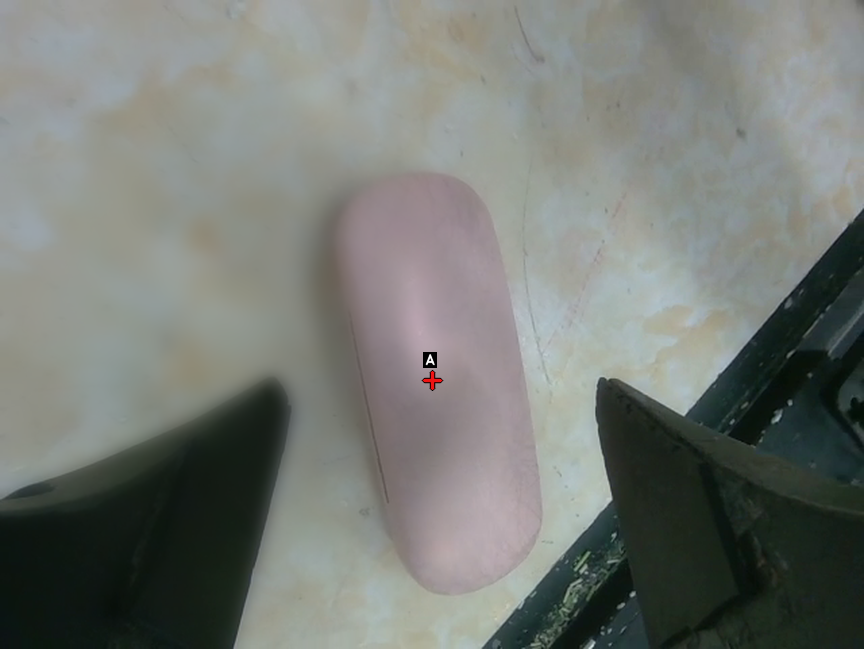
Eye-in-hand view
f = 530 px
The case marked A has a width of 6.1 cm.
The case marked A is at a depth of 18.5 cm.
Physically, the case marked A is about 15.4 cm in length.
